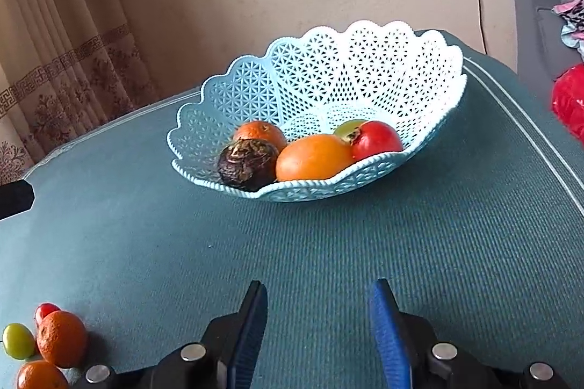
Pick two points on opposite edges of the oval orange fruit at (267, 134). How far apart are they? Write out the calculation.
Real span ≈ 3.6 cm
Edge pixels: (238, 128), (286, 139)
Apparent span = √((286 - 238)² + (139 - 128)²) = 49 px
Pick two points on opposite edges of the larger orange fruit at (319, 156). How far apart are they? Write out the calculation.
Real span ≈ 4.1 cm
Edge pixels: (277, 158), (351, 155)
Apparent span = √((351 - 277)² + (158 - 155)²) = 74 px
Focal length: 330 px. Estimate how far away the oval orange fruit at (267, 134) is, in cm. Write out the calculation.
Depth = focal length · real span / apparent span = 330 · 3.6 / 49 = 24.2 cm
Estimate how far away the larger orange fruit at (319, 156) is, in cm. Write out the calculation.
Depth = focal length · real span / apparent span = 330 · 4.1 / 74 = 18.3 cm
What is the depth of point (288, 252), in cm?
19.1
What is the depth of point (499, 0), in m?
1.155
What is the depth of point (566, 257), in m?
0.137
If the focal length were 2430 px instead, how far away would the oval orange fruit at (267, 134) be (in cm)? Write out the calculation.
Depth = focal length · real span / apparent span = 2430 · 3.6 / 49 = 178.5 cm
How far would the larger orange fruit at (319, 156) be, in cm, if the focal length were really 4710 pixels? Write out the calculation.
Depth = focal length · real span / apparent span = 4710 · 4.1 / 74 = 261.0 cm
